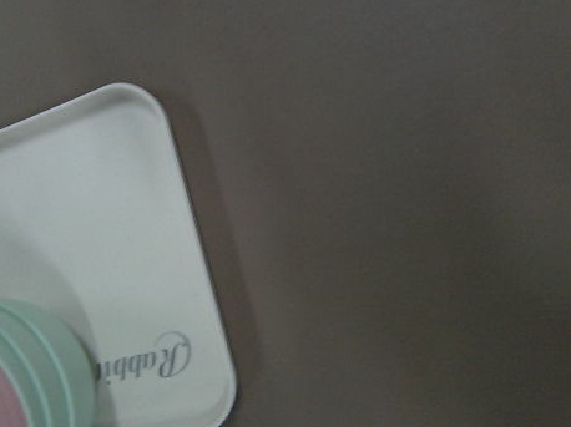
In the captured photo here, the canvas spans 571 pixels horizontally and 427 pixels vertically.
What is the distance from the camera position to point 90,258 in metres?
0.37

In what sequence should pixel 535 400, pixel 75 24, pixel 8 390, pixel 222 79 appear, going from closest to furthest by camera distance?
pixel 8 390, pixel 535 400, pixel 222 79, pixel 75 24

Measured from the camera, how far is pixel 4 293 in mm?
394

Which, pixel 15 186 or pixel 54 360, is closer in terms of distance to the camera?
pixel 54 360

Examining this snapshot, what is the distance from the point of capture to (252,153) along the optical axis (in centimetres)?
33.6

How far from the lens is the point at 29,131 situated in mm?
375

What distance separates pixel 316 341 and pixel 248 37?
0.18m

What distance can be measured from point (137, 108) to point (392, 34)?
6.23 inches

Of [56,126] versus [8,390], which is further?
[56,126]

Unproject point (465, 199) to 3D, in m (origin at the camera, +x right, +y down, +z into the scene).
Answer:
(0.093, -0.007, 0.306)

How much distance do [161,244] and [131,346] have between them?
71 millimetres

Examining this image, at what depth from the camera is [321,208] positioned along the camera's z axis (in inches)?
12.90

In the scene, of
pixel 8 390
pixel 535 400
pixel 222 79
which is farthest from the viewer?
pixel 222 79

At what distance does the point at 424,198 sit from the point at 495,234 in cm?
3.9

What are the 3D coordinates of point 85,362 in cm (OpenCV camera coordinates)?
(-12.2, 9.1, 34.8)

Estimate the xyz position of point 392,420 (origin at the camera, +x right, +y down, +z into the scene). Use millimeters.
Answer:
(58, 114, 327)

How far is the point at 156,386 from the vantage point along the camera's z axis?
0.36 metres

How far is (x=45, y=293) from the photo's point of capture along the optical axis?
38.3 centimetres

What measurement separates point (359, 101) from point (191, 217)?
4.73 inches

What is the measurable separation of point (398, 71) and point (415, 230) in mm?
86

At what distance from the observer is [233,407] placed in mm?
353

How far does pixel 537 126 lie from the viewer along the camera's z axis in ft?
0.96

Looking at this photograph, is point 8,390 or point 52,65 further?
point 52,65
